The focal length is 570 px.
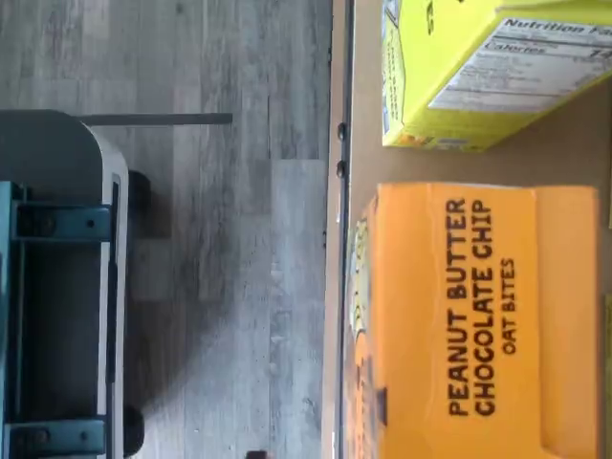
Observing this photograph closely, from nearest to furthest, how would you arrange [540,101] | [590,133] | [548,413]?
[548,413] < [540,101] < [590,133]

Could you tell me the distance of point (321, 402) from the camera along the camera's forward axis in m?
0.98

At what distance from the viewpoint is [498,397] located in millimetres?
130

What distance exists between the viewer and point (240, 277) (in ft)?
3.27

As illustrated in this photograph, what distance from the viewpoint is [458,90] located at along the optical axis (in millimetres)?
193

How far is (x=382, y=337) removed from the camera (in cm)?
13.2

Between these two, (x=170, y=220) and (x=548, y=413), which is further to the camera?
(x=170, y=220)

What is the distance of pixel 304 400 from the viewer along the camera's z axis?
979mm

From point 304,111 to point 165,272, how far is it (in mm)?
371

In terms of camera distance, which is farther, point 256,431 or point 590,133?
point 256,431

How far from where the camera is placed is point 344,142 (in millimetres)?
296

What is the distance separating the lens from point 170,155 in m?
1.01

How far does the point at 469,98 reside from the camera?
20.1 cm

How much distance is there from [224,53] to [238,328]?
48.6cm

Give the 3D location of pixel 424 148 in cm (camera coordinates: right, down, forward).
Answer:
(5.3, -4.4, 28.1)

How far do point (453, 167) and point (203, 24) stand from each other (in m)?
0.87

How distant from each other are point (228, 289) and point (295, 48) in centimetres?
44.2

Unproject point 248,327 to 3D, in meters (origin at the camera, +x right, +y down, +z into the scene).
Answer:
(-0.113, 0.150, 0.989)

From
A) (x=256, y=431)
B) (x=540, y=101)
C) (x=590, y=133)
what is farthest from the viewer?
(x=256, y=431)

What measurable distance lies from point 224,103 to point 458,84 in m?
0.88

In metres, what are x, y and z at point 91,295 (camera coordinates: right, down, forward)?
(-0.258, 0.065, 0.671)

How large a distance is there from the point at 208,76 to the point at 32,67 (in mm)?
314

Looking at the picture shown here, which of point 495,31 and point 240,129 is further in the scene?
point 240,129
